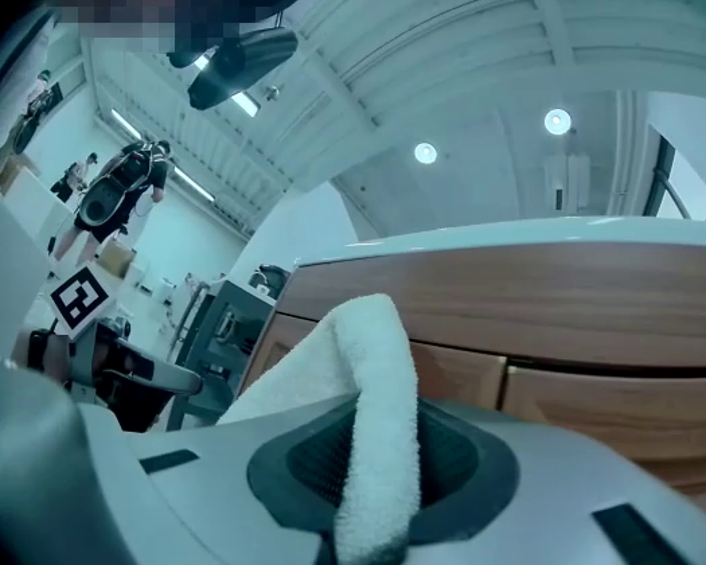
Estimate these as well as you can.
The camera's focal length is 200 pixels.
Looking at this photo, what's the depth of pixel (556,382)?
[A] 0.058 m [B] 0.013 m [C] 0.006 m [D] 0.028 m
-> A
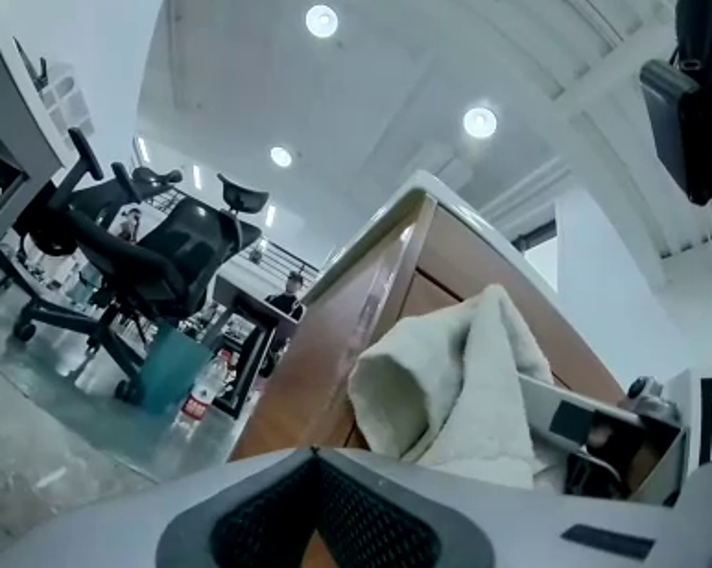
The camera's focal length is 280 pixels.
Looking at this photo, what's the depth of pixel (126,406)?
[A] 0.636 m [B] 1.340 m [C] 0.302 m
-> A
